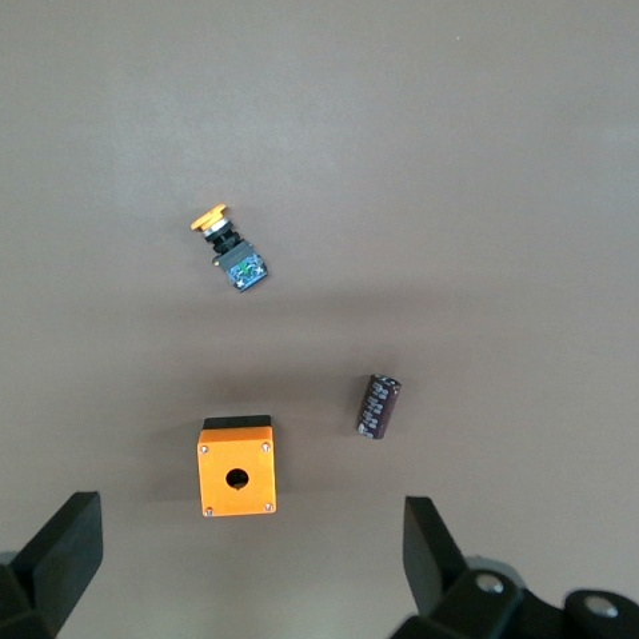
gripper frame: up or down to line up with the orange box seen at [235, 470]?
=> For pointing at the orange box seen at [235, 470], the required vertical shift in the gripper's frame is down.
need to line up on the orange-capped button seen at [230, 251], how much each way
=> Move the gripper 4.4 cm to the left and 8.7 cm up.
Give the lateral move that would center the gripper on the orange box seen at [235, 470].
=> Roughly 4.2 cm to the left.
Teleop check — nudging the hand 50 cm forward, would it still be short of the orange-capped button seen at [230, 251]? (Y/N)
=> N
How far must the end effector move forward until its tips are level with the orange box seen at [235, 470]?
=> 33.8 cm from the fingertips.
